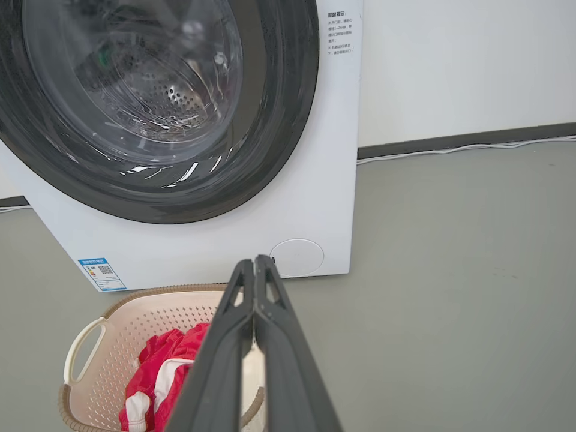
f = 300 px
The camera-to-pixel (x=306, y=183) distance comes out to 0.491 m.
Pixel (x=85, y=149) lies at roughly 0.423 m from the camera.
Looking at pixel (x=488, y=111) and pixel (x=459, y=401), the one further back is pixel (x=488, y=111).
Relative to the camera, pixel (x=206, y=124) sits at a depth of 0.438 m.
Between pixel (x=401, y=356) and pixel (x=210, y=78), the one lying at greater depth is pixel (x=401, y=356).
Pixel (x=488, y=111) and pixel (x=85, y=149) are 1.072 m apart.
